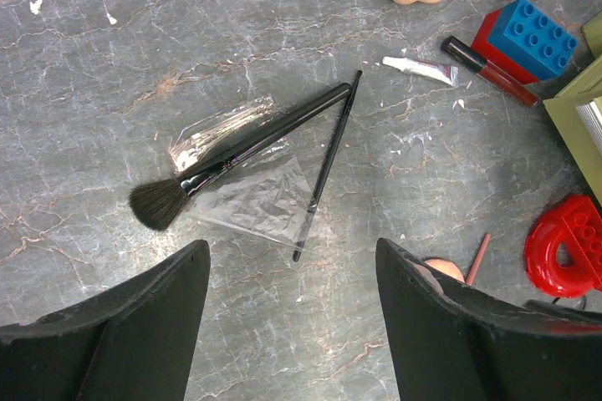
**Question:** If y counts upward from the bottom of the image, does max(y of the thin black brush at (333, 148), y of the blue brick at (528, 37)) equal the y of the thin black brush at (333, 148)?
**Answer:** no

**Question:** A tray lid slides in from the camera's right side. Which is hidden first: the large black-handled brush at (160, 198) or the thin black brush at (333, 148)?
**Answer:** the thin black brush

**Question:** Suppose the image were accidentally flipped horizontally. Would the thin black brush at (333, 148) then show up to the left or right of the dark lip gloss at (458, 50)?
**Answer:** right

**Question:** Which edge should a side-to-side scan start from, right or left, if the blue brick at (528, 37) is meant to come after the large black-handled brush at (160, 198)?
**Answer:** left

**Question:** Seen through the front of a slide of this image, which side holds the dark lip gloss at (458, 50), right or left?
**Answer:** right

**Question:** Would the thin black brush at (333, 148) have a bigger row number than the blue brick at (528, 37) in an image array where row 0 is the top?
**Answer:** yes

